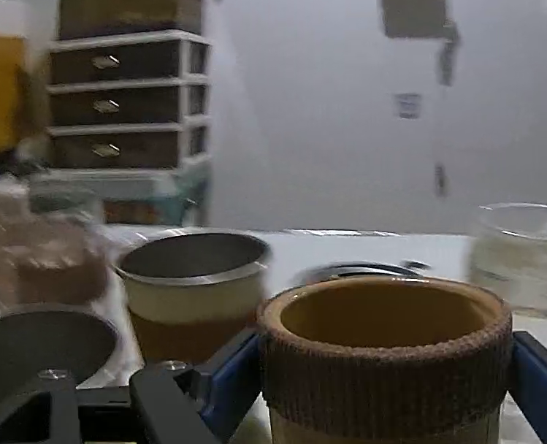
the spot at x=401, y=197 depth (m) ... 1.227
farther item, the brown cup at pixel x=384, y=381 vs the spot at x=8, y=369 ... spot at x=8, y=369
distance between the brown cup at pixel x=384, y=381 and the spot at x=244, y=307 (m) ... 0.151
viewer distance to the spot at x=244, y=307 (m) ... 0.259
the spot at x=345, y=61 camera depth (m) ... 1.181
